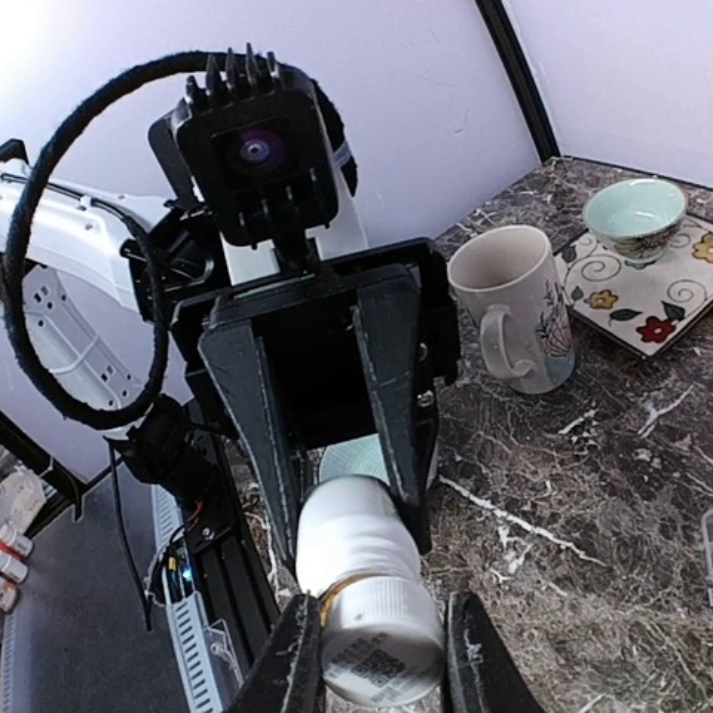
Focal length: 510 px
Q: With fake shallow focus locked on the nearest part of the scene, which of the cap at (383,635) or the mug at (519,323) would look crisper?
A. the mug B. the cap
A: B
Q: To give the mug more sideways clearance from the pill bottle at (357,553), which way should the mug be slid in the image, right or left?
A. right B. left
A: A
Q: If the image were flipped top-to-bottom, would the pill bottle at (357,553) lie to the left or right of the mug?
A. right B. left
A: B
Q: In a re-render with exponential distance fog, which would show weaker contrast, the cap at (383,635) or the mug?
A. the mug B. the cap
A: A
